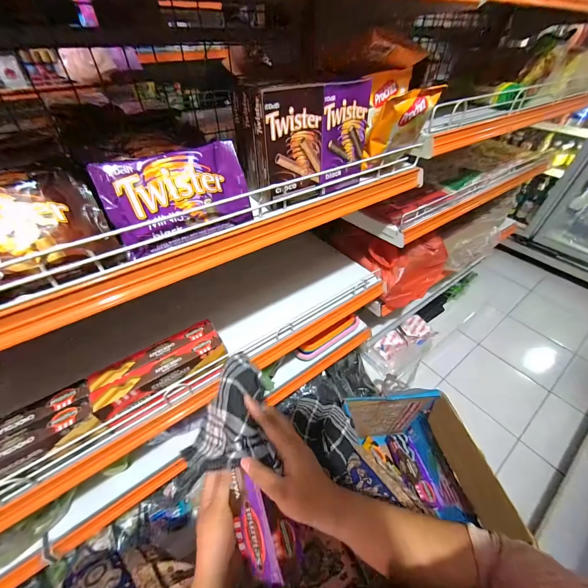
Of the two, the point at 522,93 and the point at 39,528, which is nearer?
the point at 39,528

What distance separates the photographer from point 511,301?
4.894ft

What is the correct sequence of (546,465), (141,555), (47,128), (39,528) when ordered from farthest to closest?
(546,465) > (47,128) > (39,528) > (141,555)

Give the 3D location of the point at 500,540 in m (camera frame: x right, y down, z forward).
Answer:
(0.237, 0.283, 0.311)

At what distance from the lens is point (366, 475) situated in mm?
447

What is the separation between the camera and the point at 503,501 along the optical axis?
0.59 metres

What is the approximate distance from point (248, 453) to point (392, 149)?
0.49 meters

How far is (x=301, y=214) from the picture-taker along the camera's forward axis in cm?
42.6

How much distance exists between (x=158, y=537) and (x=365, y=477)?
605 millimetres

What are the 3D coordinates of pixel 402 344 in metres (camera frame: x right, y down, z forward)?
(0.432, 0.200, 1.075)

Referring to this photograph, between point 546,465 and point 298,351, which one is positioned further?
point 546,465

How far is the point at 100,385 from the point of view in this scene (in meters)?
0.43

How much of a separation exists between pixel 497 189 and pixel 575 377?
0.90 meters

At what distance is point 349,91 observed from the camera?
361 millimetres

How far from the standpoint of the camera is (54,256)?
25.9cm

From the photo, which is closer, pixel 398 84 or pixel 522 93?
pixel 398 84

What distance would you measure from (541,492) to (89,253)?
4.557 feet

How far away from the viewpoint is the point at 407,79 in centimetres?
43.1

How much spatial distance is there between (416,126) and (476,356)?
1185 mm

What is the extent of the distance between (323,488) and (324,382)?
0.62 metres

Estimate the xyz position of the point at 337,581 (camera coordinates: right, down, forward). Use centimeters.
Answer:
(5.6, 37.5, 35.3)

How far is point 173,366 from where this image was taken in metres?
0.46

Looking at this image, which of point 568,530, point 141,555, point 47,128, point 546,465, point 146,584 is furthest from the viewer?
point 546,465
